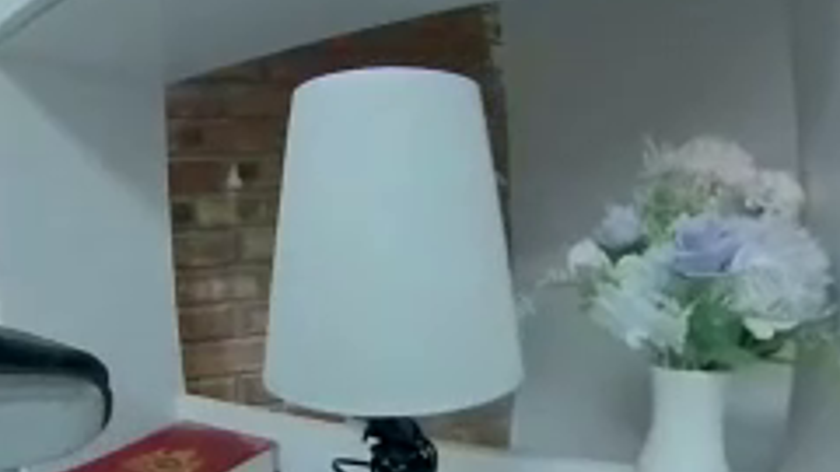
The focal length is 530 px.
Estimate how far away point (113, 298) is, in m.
0.58
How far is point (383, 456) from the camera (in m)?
0.32
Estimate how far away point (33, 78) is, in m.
0.48
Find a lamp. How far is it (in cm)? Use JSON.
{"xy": [393, 284], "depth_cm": 24.8}
